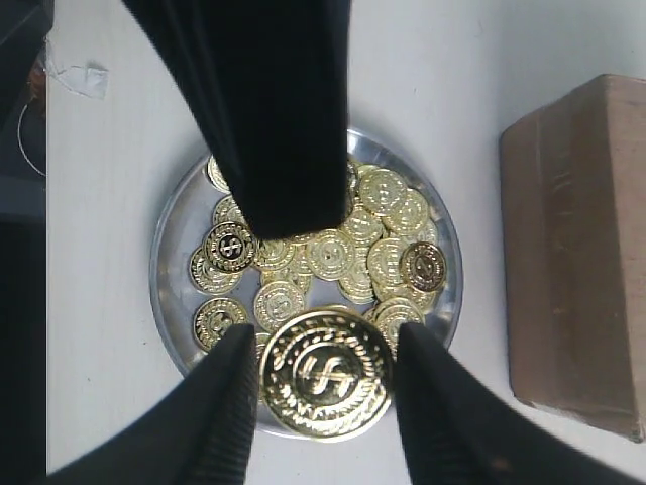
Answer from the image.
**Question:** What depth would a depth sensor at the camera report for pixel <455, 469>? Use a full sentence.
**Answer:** From where the picture was taken, pixel <455, 469> is about 74 mm away.

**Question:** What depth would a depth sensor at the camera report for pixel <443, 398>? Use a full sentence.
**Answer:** From where the picture was taken, pixel <443, 398> is about 84 mm away.

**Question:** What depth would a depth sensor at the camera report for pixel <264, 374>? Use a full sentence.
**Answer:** From where the picture was taken, pixel <264, 374> is about 124 mm away.

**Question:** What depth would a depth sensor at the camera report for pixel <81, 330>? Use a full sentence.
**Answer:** From where the picture was taken, pixel <81, 330> is about 298 mm away.

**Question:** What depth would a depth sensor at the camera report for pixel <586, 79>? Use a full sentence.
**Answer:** From where the picture was taken, pixel <586, 79> is about 395 mm away.

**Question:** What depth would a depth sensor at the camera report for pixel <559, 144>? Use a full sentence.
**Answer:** From where the picture was taken, pixel <559, 144> is about 300 mm away.

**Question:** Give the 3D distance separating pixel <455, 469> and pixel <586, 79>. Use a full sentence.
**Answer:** The straight-line distance between pixel <455, 469> and pixel <586, 79> is 401 mm.

